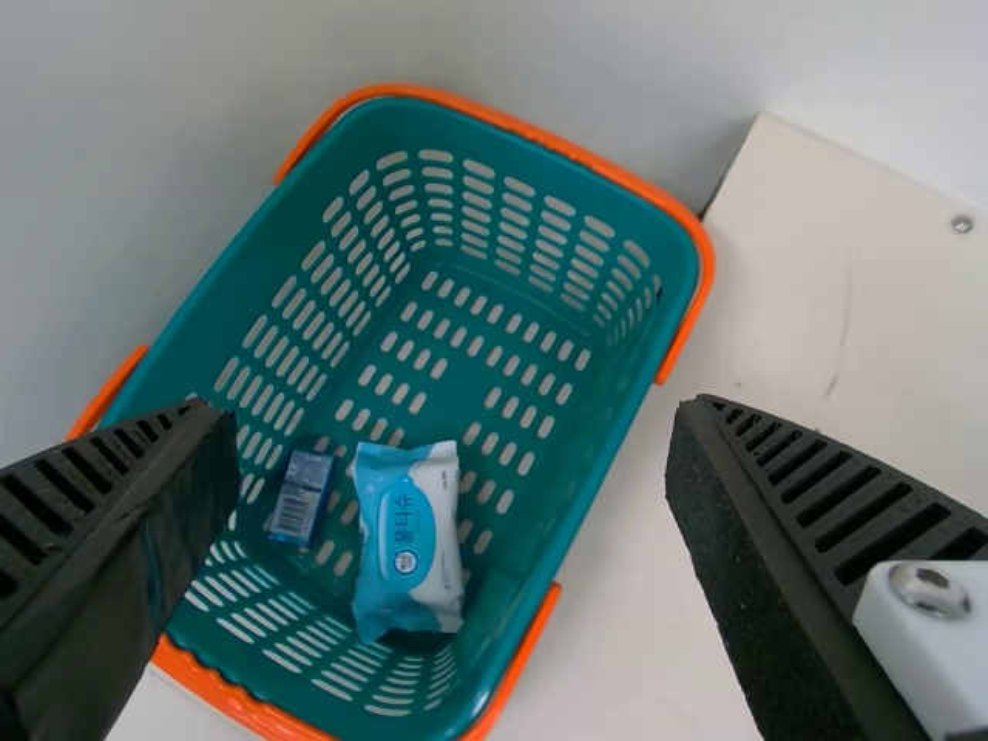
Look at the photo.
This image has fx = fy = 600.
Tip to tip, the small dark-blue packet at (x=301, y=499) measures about 7 cm.
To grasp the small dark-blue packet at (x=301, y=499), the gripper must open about 4 cm.
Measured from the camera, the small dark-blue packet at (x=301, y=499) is 49 cm away.
